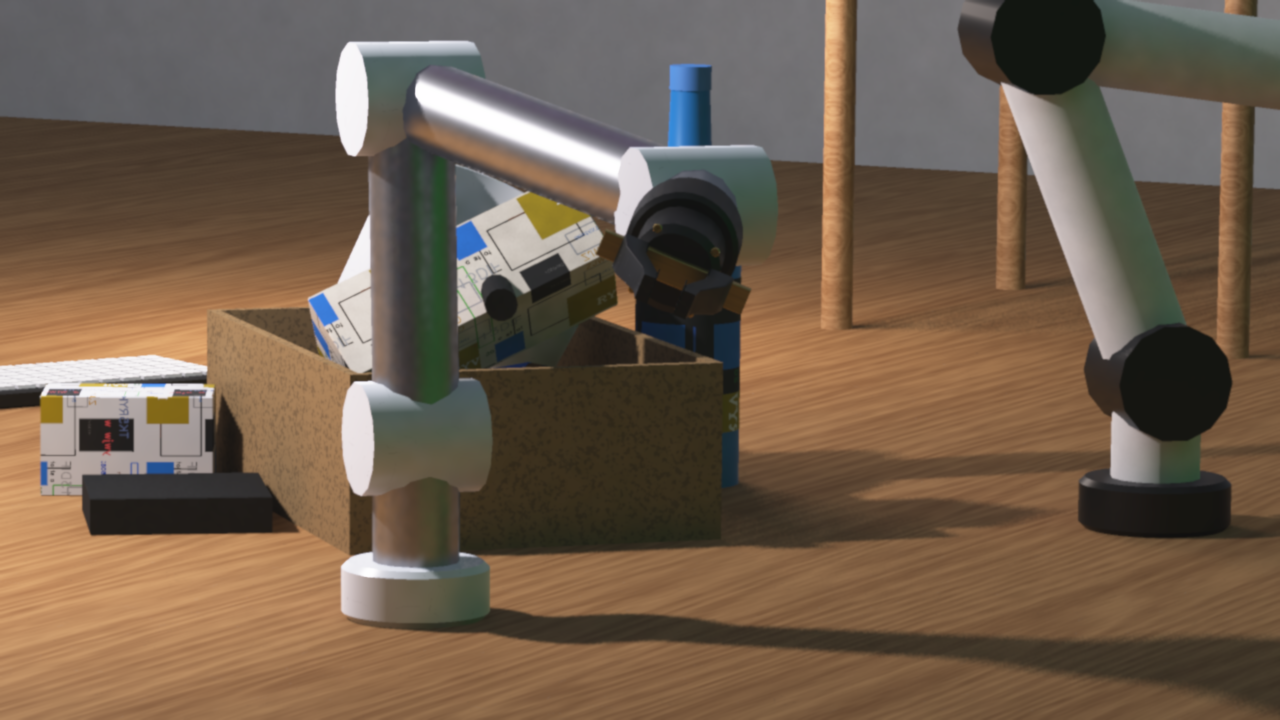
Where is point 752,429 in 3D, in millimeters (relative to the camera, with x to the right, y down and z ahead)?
(87, 54, 4190)

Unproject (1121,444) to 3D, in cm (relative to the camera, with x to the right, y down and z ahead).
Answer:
(32.9, 5.8, 370.1)

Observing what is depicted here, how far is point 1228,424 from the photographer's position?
4247 millimetres

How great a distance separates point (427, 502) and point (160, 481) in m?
0.457

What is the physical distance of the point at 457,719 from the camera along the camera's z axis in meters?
3.011

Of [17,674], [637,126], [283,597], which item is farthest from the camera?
[637,126]

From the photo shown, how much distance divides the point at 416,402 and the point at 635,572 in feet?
0.911

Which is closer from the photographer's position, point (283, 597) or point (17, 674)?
point (17, 674)

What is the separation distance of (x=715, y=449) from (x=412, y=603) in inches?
16.10

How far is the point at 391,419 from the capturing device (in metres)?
3.285

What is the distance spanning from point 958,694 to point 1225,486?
644mm

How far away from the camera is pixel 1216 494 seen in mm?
3687

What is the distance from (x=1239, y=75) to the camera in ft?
11.981

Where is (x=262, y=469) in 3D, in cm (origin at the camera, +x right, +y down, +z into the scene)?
(-26.3, 7.6, 377.6)

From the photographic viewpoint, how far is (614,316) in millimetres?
4922

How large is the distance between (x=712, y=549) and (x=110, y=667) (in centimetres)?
57.8

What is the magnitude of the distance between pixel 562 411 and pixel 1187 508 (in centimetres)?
43.4

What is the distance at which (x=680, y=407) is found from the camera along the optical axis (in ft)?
11.914

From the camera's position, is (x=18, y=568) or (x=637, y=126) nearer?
(x=18, y=568)

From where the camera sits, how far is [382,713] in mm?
3027

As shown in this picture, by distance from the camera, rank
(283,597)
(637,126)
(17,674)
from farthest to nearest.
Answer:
1. (637,126)
2. (283,597)
3. (17,674)

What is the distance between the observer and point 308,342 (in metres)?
3.931

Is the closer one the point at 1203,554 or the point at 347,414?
the point at 347,414
